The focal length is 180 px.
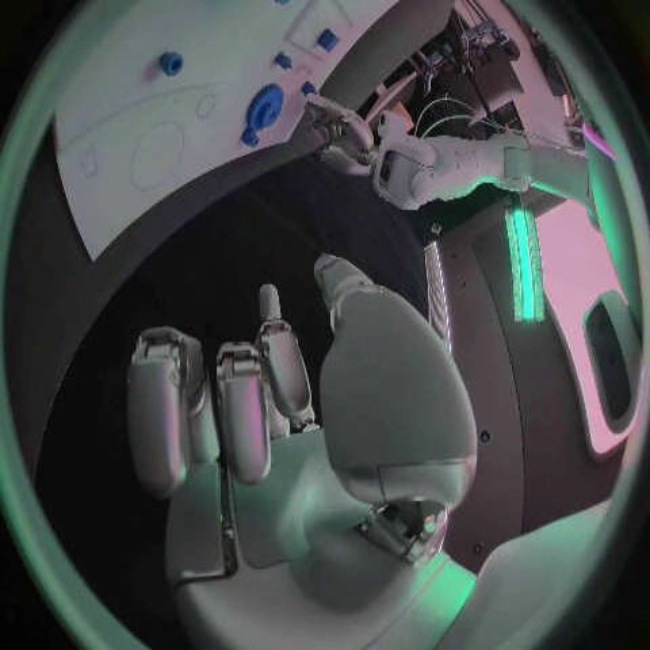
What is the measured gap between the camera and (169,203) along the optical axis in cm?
18.1

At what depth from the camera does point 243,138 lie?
0.20 m
